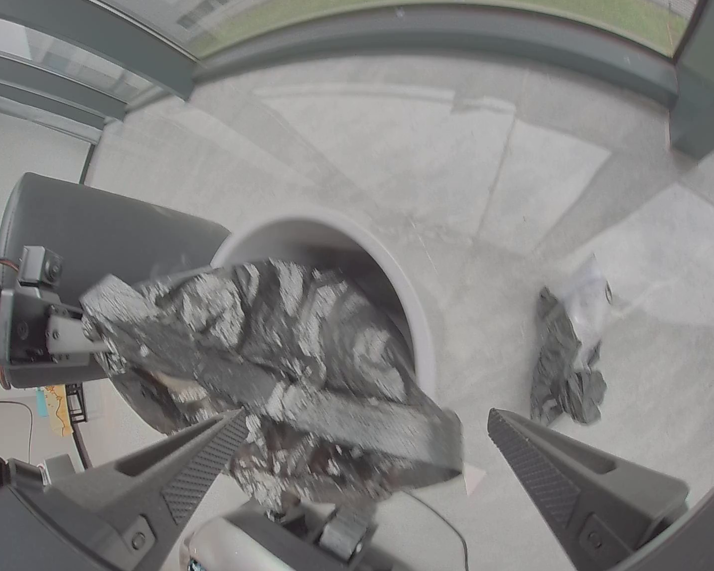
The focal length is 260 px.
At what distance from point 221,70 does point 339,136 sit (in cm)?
66.5

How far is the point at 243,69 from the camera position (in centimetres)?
63.1

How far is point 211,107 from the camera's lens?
69.9cm

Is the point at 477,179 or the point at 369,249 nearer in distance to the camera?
the point at 369,249

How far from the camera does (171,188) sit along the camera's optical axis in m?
0.759

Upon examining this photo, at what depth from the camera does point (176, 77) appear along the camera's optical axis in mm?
712

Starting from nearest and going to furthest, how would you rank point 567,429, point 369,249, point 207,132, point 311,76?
point 369,249 < point 567,429 < point 311,76 < point 207,132

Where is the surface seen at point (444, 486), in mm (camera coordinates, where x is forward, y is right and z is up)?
(333, 139, -321)

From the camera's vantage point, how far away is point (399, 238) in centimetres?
38.5

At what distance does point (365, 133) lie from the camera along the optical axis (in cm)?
42.4

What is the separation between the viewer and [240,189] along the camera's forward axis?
0.571 meters

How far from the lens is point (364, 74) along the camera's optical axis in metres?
0.432

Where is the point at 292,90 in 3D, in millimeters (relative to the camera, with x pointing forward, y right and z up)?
(524, -159, 471)

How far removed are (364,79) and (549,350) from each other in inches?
22.14

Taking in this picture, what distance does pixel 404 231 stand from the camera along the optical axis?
1.249 ft

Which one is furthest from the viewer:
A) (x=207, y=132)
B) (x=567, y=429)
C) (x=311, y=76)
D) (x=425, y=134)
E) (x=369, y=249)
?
(x=207, y=132)

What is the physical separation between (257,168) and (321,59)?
1.016 feet

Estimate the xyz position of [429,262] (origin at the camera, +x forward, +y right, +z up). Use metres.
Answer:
(0.374, 0.108, 0.034)

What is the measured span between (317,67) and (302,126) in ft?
0.571

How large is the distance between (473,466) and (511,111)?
54.4 centimetres

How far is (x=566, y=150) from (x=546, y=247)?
146mm

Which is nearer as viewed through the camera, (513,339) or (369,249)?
(369,249)
